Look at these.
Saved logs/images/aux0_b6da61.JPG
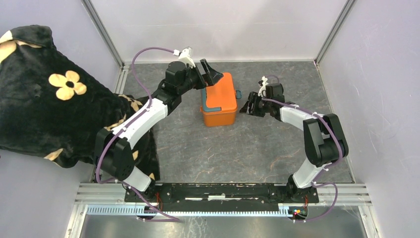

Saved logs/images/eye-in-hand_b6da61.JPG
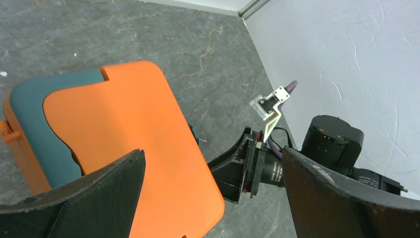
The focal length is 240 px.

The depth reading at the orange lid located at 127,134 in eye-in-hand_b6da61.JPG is 0.235 metres.
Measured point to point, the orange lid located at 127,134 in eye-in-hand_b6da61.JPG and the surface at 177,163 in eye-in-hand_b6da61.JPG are 0.062 metres apart.
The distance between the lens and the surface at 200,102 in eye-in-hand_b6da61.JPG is 0.526 metres.
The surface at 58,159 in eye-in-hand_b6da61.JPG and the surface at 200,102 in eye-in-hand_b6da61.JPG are 0.357 metres apart.
